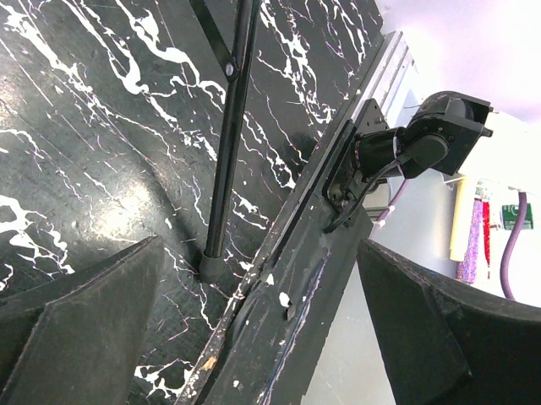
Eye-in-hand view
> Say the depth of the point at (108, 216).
0.225 metres
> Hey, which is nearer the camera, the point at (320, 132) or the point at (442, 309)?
The point at (442, 309)
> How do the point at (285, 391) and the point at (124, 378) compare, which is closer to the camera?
The point at (124, 378)
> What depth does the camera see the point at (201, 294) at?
0.272 metres
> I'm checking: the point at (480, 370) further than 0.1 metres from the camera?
No
